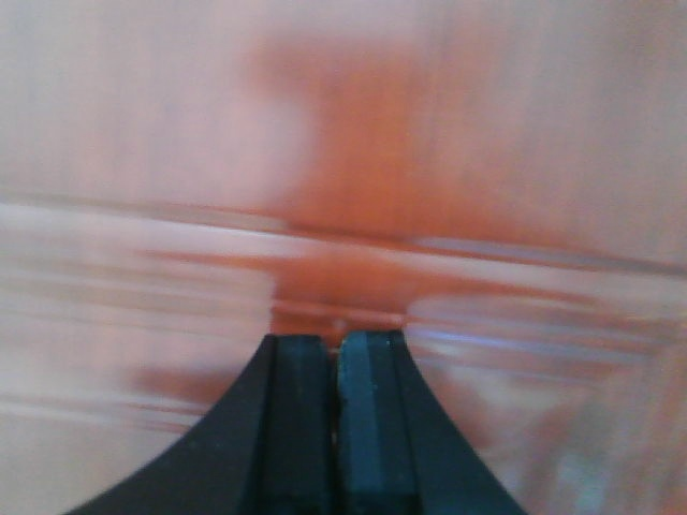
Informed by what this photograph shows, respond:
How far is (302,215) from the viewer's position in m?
0.12

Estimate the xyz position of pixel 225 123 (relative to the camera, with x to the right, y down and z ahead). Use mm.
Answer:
(-24, -25, 120)

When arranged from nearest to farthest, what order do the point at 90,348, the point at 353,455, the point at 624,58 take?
the point at 353,455, the point at 624,58, the point at 90,348

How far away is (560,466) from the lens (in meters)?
0.13

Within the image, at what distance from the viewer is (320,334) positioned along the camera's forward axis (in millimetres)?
125

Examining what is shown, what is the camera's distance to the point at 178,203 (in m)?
0.12

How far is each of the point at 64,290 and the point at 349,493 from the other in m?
0.09

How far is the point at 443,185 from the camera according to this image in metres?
0.12

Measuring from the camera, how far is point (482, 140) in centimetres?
11.6

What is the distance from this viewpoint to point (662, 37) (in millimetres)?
107

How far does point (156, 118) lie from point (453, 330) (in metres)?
0.09

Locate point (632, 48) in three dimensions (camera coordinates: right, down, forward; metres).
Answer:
(0.061, -0.038, 0.108)

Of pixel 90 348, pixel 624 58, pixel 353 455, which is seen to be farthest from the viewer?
pixel 90 348

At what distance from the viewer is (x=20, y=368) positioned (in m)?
0.13

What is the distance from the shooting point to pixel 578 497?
0.14 m

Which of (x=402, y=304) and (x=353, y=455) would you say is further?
(x=402, y=304)

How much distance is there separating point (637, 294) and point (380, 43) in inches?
3.18

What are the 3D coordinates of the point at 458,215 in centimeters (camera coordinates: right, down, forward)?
(2.9, -0.4, 11.9)

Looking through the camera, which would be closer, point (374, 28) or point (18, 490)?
point (374, 28)

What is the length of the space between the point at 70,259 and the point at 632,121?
130 millimetres

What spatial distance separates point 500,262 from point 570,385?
37mm

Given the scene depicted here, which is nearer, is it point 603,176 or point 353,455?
point 353,455

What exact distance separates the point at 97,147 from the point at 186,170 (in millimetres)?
21
